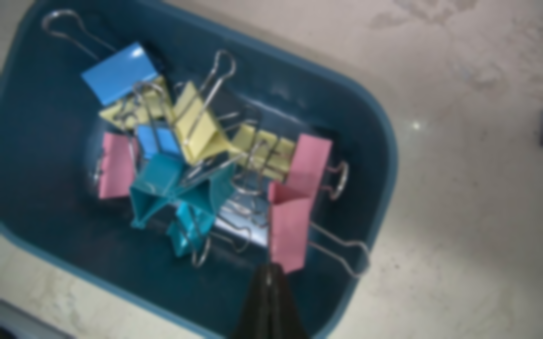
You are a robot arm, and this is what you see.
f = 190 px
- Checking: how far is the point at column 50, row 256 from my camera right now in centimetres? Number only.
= 11.8
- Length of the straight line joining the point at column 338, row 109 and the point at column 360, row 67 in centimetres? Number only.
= 6.9
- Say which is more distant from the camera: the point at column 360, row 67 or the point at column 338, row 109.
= point at column 360, row 67
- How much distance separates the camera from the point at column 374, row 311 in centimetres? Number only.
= 17.3
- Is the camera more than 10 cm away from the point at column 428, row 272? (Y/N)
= Y
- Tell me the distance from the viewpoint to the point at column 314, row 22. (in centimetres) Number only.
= 17.3
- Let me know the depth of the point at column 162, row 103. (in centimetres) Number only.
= 15.8
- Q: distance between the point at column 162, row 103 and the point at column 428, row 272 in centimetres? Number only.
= 26.8
